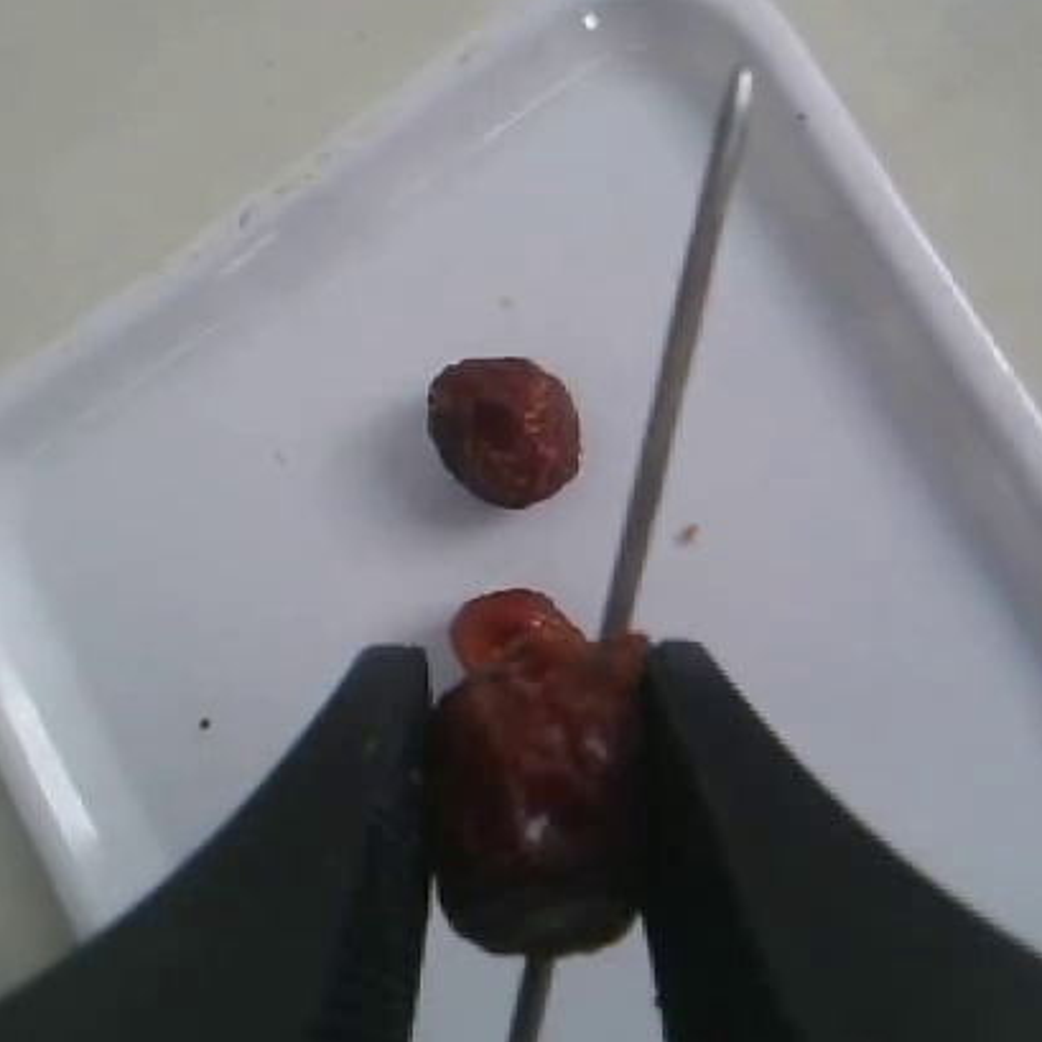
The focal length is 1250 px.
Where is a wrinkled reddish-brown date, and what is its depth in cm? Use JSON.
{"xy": [505, 426], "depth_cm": 20.1}
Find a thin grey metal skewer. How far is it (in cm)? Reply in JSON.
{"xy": [737, 100], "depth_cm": 20.4}
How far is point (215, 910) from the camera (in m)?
0.074
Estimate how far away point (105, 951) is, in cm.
7.0
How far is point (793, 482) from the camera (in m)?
0.205
